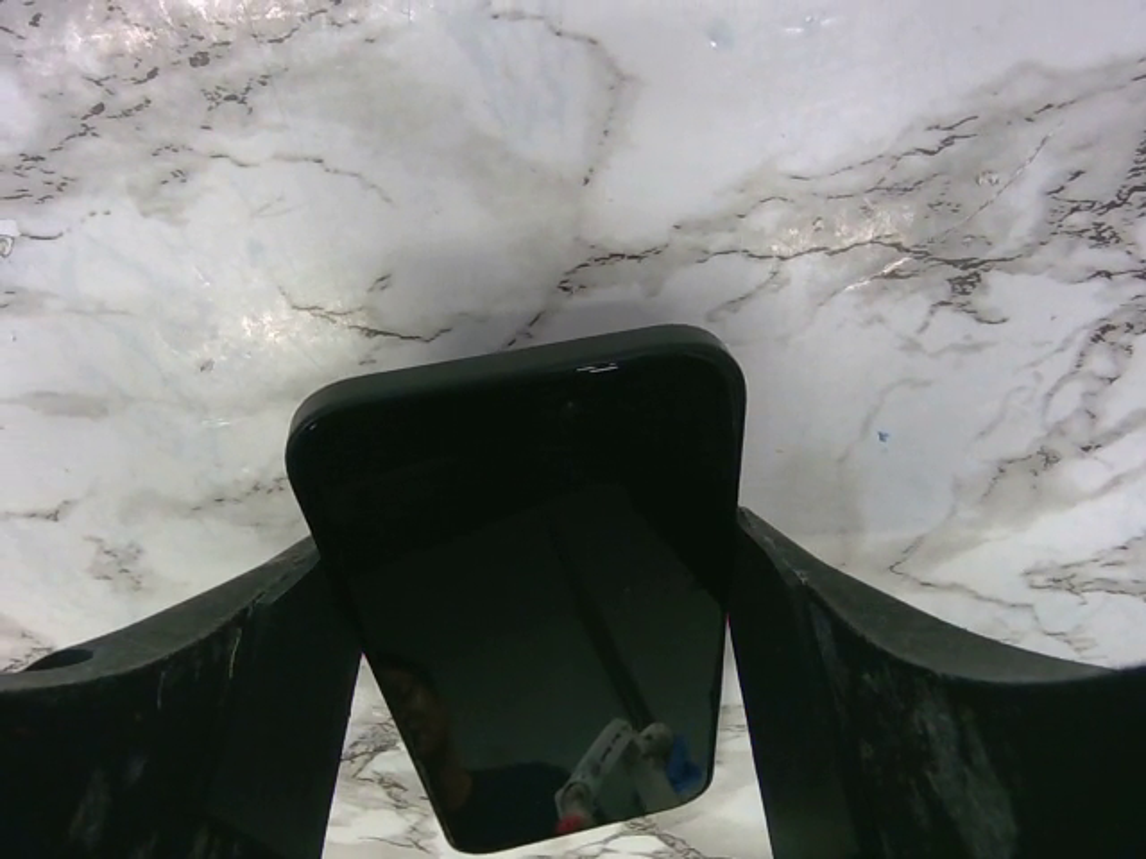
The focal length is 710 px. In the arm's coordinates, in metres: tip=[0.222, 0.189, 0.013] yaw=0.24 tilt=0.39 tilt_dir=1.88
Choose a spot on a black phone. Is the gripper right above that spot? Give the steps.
Black phone: pixel (521, 519)
Going straight down, the gripper lands at: (549, 526)
Gap right in the picture ≈ -0.003 m
Gap up in the picture ≈ 0.017 m
Picture right, in the arm's axes = (cos(yaw), sin(yaw)) = (cos(0.24), sin(0.24)) = (0.971, 0.238)
Picture up, in the arm's axes = (-sin(yaw), cos(yaw)) = (-0.238, 0.971)
Move = gap right × picture right + gap up × picture up = -0.003 × (0.971, 0.238) + 0.017 × (-0.238, 0.971) = (-0.007, 0.016) m
Target = tip + move = (0.222, 0.189) + (-0.007, 0.016) = (0.215, 0.205) m
Distance to move = √((-0.007)² + 0.016²) = 0.017 m
Lined up (within 0.02 m)? 0.017 < 0.02, so yes
